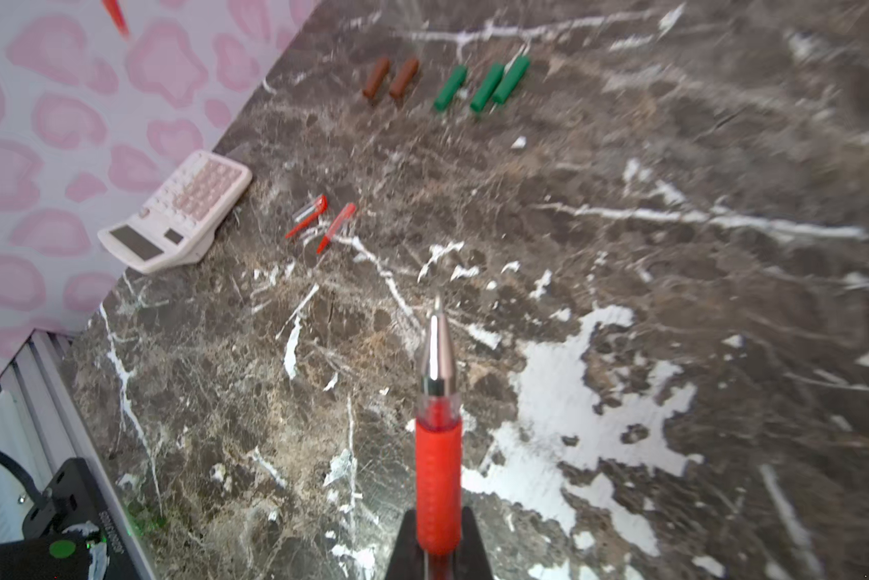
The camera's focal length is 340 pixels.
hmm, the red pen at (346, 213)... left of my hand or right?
left

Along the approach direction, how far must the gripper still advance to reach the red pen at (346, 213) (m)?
approximately 0.247 m

